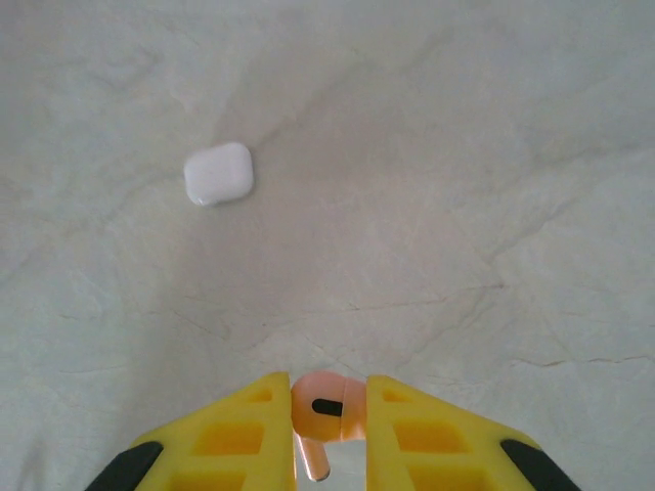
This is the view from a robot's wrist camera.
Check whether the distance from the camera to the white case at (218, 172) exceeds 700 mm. no
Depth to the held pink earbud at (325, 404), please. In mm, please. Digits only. 85
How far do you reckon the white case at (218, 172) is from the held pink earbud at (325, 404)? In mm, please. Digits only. 262
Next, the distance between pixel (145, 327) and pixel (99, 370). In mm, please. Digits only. 68
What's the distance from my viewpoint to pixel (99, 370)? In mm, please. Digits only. 371
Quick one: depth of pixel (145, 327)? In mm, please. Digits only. 355
